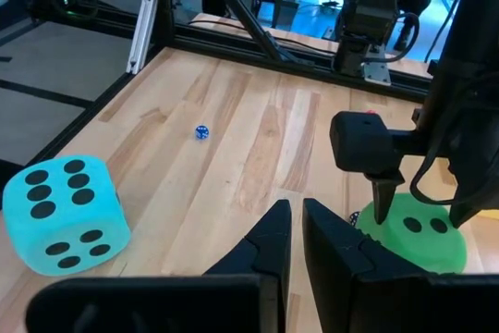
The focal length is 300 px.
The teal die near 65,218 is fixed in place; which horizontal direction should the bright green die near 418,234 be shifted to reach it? left
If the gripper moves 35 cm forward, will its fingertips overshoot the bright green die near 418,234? yes
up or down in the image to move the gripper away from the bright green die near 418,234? up
